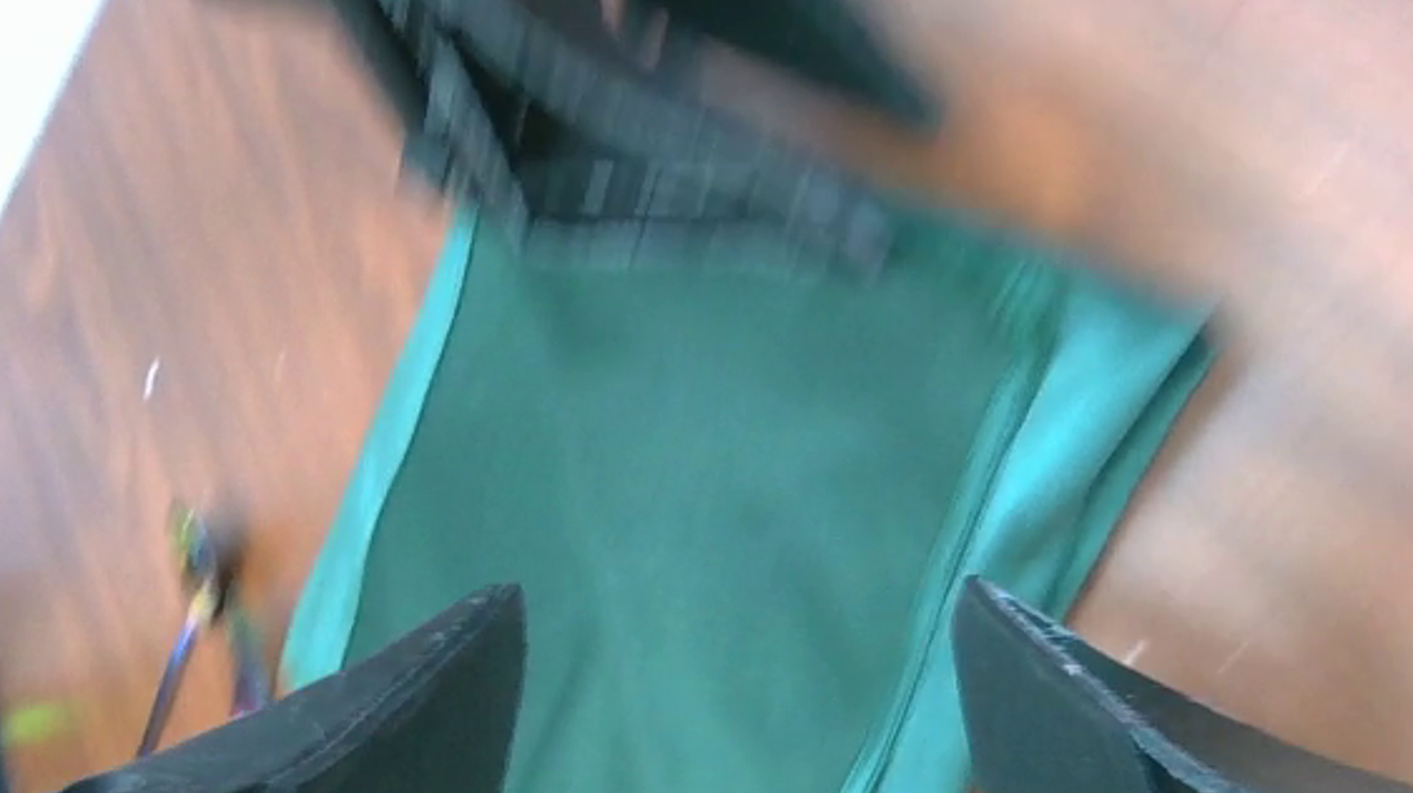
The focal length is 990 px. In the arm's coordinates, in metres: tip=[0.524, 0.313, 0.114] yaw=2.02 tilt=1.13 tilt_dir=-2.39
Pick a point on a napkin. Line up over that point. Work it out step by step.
Napkin: pixel (726, 470)
Spot straight below the gripper: (960, 619)
Offset right in the image: about -0.065 m
Offset up in the image: about 0.041 m
Image right, in the arm's axes = (cos(yaw), sin(yaw)) = (cos(2.02), sin(2.02)) = (-0.434, 0.901)
Image up, in the arm's axes = (-sin(yaw), cos(yaw)) = (-0.901, -0.434)
Move = offset right * image right + offset up * image up = -0.065 * (-0.434, 0.901) + 0.041 * (-0.901, -0.434) = (-0.009, -0.076) m
Goal = tip + move = (0.524, 0.313) + (-0.009, -0.076) = (0.515, 0.237) m
Length of the move = sqrt((-0.009)^2 + (-0.076)^2) = 0.077 m
Already lined up (within 0.02 m)? 0.077 >= 0.02, so no
